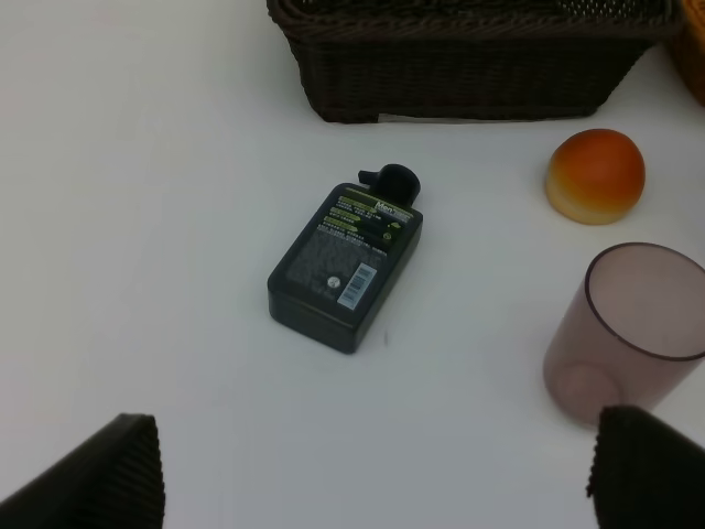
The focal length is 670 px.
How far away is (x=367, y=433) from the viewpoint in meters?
0.38

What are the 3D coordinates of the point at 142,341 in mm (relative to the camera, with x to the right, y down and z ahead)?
(-130, 43, 406)

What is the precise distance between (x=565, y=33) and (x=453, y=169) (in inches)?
4.71

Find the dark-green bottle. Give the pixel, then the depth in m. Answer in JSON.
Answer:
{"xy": [346, 262], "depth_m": 0.406}

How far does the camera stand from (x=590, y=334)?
0.33 meters

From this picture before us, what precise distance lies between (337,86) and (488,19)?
115mm

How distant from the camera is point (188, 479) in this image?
360 mm

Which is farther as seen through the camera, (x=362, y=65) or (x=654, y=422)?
(x=362, y=65)

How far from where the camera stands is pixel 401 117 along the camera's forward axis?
0.53 metres

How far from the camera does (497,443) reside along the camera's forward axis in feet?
1.26

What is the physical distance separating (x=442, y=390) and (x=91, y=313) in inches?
8.65

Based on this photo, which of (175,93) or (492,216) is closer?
(492,216)

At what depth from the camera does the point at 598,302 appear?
368 mm

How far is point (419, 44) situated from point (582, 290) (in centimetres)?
21.6

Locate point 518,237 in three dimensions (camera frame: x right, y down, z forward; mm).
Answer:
(113, -23, 473)

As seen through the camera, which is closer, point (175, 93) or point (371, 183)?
point (371, 183)

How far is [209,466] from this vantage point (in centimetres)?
36.5

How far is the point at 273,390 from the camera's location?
393 millimetres
